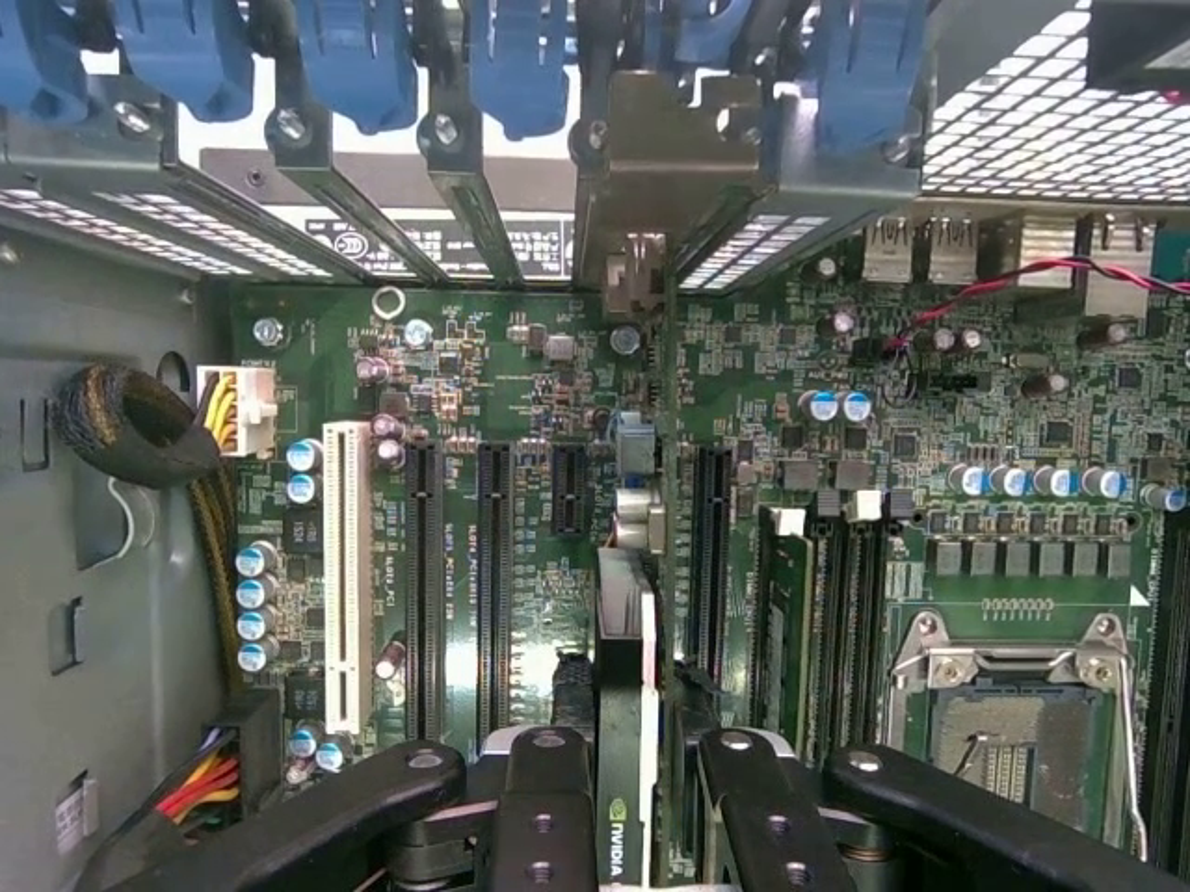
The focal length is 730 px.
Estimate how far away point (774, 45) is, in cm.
9.4
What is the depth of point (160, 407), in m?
0.17
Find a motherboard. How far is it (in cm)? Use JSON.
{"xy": [899, 549], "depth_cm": 21.6}
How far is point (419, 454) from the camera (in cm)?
20.7
